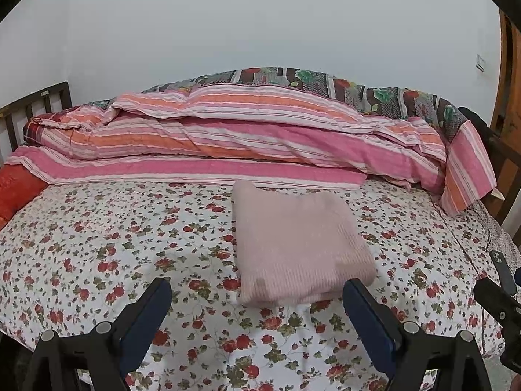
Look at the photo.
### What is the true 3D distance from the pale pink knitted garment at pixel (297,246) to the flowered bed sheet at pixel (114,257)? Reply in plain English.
The Euclidean distance from the pale pink knitted garment to the flowered bed sheet measures 30.7 cm.

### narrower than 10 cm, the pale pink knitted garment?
No.

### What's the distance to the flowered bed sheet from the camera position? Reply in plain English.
The scene depth at the flowered bed sheet is 33.1 cm.

